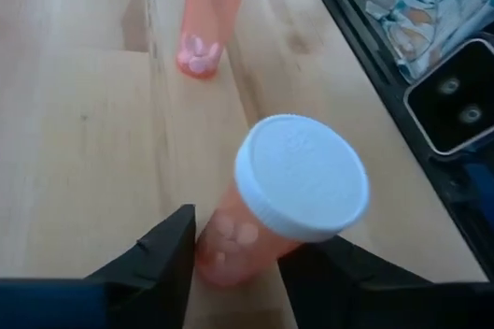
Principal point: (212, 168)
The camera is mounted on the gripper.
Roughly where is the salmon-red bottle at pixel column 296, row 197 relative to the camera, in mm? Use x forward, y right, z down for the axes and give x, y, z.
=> (56, 16, 5)
